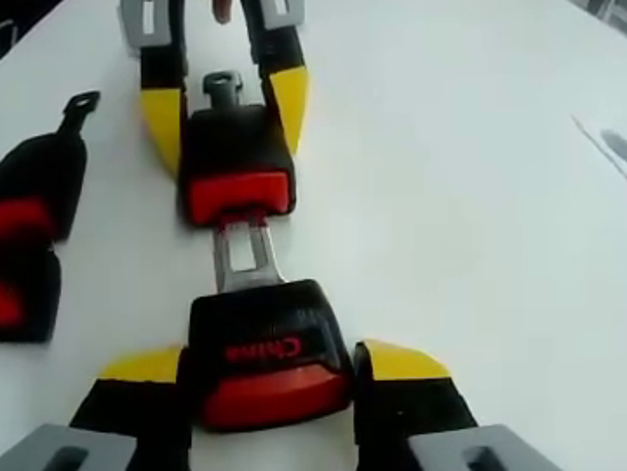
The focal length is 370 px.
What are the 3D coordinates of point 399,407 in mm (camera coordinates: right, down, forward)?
(22, 42, 81)

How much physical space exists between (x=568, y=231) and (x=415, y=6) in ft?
1.27

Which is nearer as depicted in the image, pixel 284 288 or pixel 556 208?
pixel 284 288

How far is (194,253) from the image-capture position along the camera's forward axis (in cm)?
16.2

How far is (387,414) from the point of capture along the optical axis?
7.9 cm

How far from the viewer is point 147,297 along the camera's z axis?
0.478 feet

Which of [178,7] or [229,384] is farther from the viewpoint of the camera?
[178,7]

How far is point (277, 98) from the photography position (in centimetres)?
18.3

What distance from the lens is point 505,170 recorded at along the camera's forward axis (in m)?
0.21

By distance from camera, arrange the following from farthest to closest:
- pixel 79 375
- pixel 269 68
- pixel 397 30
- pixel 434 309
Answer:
pixel 397 30, pixel 269 68, pixel 434 309, pixel 79 375

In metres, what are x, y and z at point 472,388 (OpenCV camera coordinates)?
(0.064, 0.062, 0.128)

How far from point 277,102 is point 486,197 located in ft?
0.42

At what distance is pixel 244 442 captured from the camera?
11.4 centimetres

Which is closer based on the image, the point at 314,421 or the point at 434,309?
the point at 314,421

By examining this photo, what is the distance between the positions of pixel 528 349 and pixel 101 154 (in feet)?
0.85

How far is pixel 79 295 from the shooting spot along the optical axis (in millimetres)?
142

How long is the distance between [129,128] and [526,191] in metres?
0.26

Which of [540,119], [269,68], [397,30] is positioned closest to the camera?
[269,68]

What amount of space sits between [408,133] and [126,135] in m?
0.19

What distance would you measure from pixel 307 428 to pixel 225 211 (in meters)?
0.10

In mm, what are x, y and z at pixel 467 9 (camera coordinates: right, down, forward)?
(241, -317, 433)

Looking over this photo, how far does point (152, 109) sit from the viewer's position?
0.17 meters

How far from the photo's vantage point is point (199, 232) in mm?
170
